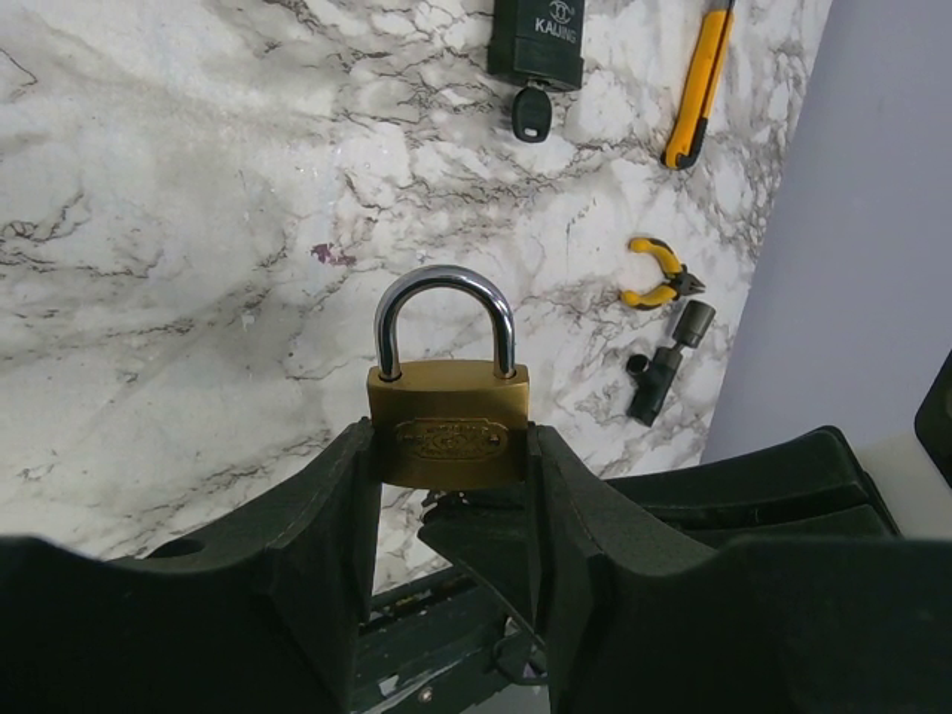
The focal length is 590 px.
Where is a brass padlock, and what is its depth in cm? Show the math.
Pixel: (451, 417)
Edge pixels: (368, 377), (527, 377)
Apparent span = 527 − 368 = 159 px
Actual span ≈ 3.6 cm
Depth = focal length × actual span ÷ apparent span = 590 × 3.6 ÷ 159 = 13.4 cm
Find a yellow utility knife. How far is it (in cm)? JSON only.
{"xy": [682, 152], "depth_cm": 46.0}
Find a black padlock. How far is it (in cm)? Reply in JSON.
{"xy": [537, 33], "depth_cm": 29.8}
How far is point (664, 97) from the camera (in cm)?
44.9
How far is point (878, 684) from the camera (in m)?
0.029
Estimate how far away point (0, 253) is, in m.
0.189
